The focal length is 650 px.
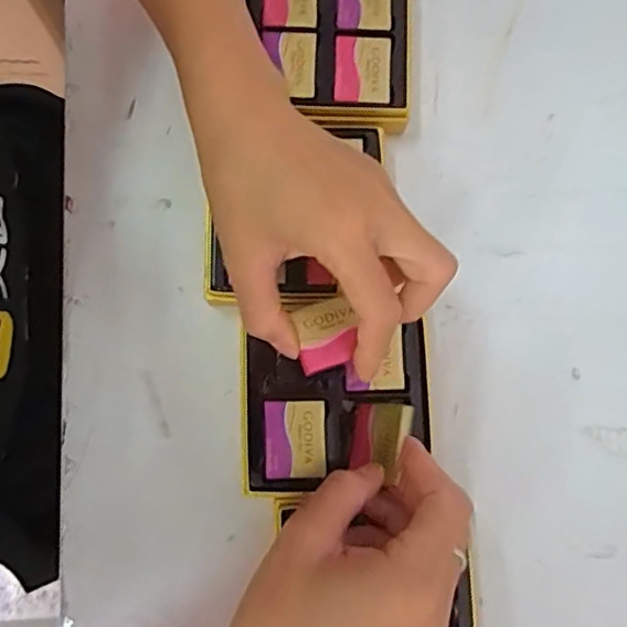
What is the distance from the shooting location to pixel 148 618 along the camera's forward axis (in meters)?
0.342

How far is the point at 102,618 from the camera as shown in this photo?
34.3 centimetres

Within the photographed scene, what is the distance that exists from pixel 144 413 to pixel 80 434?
3.7 centimetres

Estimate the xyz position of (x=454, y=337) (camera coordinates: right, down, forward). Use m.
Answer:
(0.079, 0.013, 0.372)

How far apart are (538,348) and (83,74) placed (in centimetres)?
31.6

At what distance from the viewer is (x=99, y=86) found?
38.5cm

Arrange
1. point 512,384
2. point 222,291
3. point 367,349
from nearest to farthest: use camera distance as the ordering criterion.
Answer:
point 367,349, point 222,291, point 512,384

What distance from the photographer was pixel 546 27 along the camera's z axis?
1.336 ft

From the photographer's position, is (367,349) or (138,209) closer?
(367,349)

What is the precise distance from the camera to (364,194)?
0.910ft

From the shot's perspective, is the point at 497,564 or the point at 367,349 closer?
the point at 367,349

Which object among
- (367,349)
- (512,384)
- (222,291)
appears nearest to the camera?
(367,349)

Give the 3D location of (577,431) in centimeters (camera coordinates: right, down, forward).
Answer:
(14.5, 6.4, 36.8)

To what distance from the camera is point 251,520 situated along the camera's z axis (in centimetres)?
35.0

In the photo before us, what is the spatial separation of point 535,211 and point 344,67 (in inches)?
5.48

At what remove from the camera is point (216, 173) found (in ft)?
0.925

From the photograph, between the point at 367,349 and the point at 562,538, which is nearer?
the point at 367,349

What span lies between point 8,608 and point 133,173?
2.063ft

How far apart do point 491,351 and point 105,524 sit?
0.233m

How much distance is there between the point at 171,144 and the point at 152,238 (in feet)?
0.198

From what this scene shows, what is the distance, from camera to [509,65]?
15.78 inches

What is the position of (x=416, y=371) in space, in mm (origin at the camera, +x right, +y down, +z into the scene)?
(53, 30, 338)

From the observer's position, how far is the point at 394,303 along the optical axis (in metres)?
0.281
